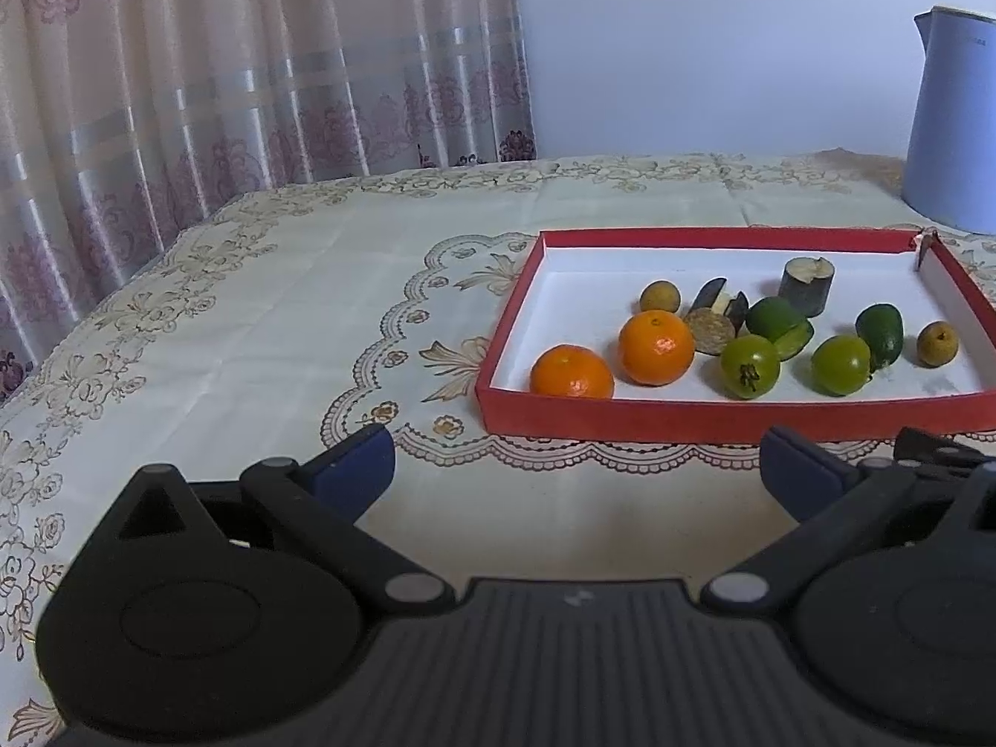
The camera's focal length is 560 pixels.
Is the orange @ (657, 348) less than 20 millimeters wide from edge to edge? Yes or no?
Answer:
No
From the viewpoint of the camera, is the green fruit @ (880, 324) to the right or left of the red tray @ (578, 288)?
Answer:
Right
The location of the green fruit @ (880, 324): how do I move the orange @ (657, 348) there, using the camera's left/right, up/down and forward/back? No need to be exact.
Answer:
Right by 140 millimeters, up by 11 millimeters and forward by 7 millimeters
